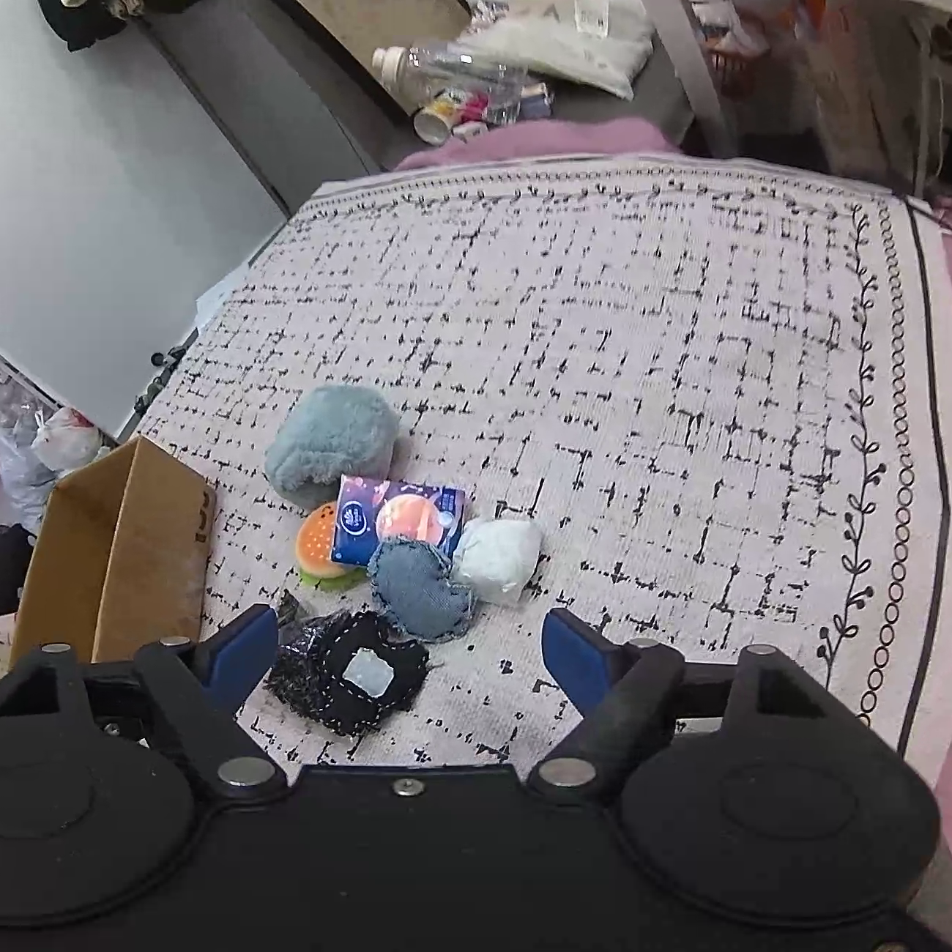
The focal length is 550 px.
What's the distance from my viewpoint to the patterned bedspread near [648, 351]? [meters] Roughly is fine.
0.32 m

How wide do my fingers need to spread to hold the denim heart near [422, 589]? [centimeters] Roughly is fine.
6 cm

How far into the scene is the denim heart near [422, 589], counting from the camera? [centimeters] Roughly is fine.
28 cm

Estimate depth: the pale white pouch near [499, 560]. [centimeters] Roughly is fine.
27 cm

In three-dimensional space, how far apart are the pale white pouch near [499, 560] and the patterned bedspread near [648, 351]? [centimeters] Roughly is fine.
17 cm

